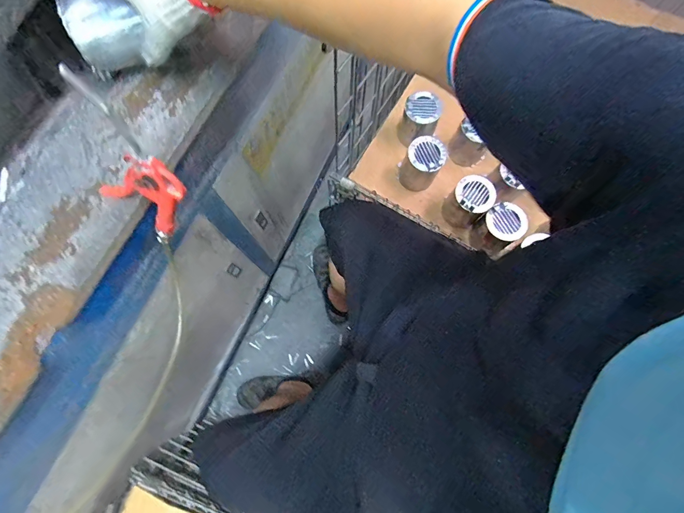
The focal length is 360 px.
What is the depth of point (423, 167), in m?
0.814
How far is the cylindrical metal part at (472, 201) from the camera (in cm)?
82.6
